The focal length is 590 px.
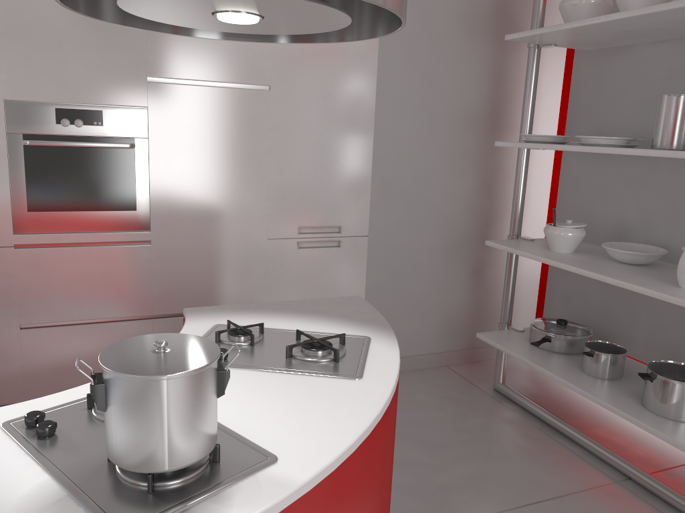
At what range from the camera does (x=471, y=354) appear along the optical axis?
12.7 feet

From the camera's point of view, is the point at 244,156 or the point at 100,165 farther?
the point at 244,156

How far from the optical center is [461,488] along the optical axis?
2494mm

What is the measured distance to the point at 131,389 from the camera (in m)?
0.88

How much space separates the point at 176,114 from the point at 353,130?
37.2 inches

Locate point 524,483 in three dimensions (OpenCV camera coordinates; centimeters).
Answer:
(78, 98, 255)

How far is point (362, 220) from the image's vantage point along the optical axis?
3.39 meters

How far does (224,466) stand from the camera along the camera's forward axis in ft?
3.28

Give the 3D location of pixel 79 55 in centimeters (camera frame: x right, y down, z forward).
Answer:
(-118, -90, 266)

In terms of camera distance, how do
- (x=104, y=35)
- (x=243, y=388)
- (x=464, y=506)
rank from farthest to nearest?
(x=104, y=35) > (x=464, y=506) > (x=243, y=388)

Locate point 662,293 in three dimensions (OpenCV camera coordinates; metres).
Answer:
(1.16, 0.13, 2.15)

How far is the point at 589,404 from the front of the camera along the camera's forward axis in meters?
3.35

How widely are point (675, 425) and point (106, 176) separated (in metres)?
2.65

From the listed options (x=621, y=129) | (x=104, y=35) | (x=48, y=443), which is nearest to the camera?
(x=48, y=443)

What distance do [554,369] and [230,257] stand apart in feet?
5.58

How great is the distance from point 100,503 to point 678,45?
115 inches

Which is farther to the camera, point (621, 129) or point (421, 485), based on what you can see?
point (621, 129)

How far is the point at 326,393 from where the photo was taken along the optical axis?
51.4 inches

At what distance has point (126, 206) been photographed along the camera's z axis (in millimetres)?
2874

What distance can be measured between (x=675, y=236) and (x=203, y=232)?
7.45 ft

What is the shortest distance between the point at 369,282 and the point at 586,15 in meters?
1.76

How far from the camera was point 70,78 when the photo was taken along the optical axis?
2.67 m

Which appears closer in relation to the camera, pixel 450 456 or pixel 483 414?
pixel 450 456
